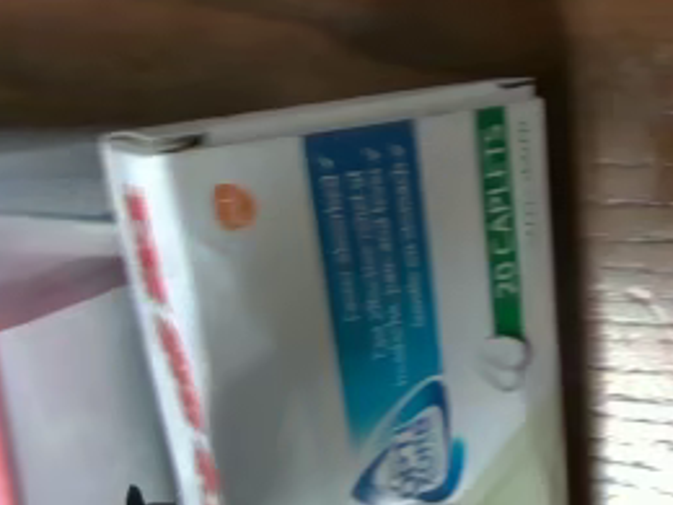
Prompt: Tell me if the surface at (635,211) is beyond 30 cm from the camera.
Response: Nope

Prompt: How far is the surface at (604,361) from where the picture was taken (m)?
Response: 0.125 m

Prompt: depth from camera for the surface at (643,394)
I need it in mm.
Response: 122 mm

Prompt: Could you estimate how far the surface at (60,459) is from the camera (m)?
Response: 0.110 m

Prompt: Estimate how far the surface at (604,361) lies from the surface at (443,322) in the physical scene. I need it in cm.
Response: 3.6 cm

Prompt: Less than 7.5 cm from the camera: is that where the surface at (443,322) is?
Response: Nope

